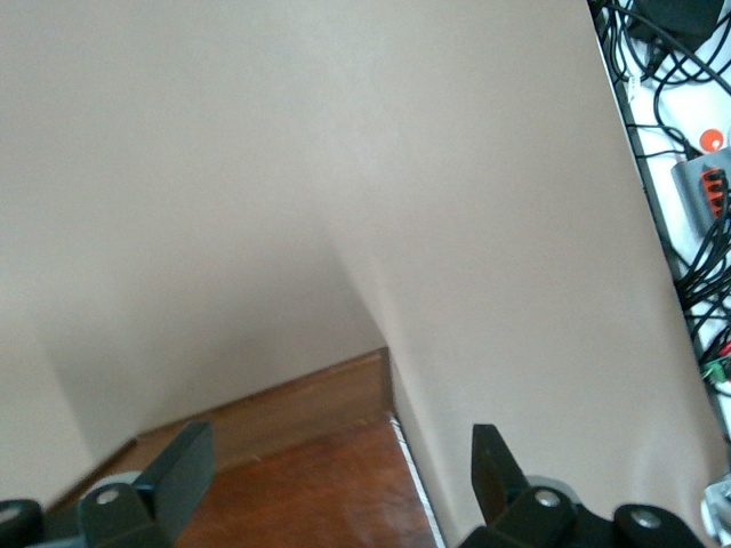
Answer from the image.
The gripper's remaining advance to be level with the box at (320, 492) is 16.8 cm.
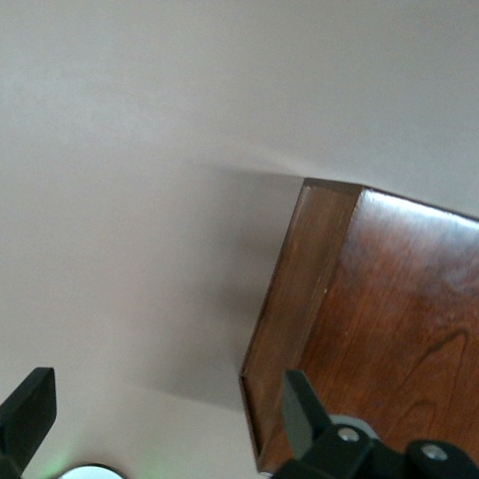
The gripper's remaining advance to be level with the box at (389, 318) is 24.1 cm.
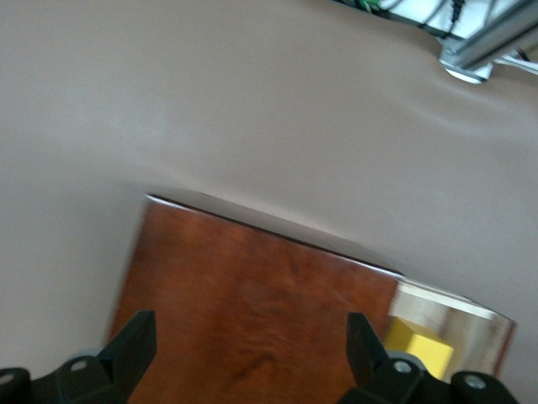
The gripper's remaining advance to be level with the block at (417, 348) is 18.9 cm.
